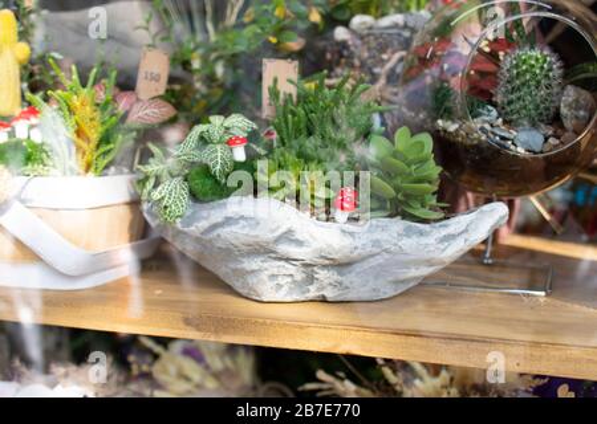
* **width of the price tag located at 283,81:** 3.1 cm
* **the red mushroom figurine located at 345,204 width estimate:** 1.8 cm
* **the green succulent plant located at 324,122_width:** 8.4 cm
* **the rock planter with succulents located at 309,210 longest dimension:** 29.8 cm
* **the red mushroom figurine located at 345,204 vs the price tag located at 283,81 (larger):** the price tag
